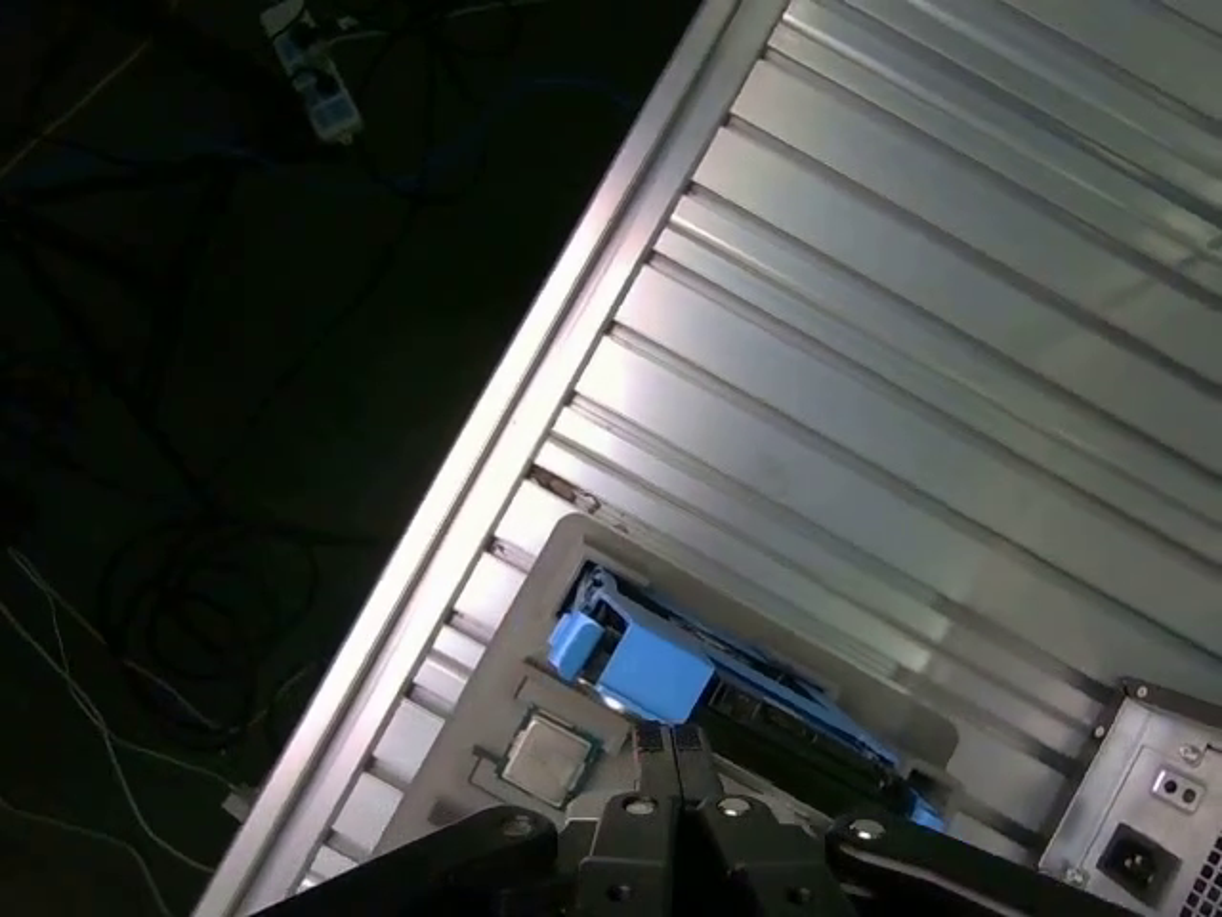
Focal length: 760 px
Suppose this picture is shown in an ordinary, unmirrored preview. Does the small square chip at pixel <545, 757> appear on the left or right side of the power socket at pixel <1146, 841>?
left
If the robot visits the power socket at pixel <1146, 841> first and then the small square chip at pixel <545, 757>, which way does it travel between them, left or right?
left
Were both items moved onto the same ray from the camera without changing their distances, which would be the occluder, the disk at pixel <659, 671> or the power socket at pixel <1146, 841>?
the disk
